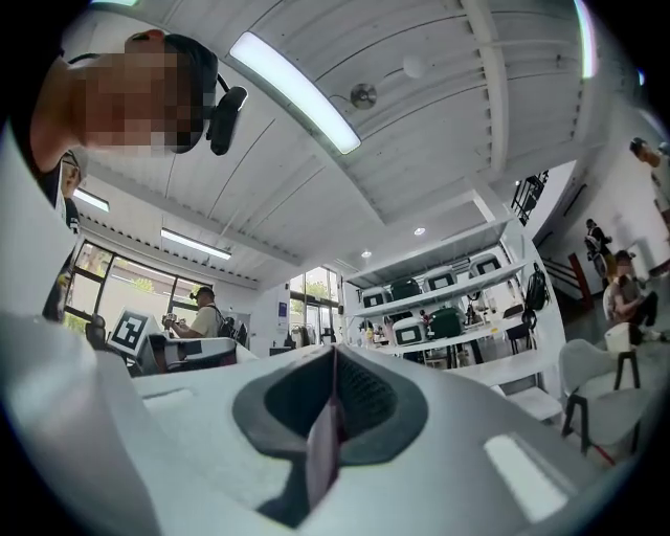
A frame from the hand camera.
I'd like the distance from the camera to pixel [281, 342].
4.48 m.
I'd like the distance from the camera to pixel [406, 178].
1.82 m.
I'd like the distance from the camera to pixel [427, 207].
2.00 m.
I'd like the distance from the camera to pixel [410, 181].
1.86 m.
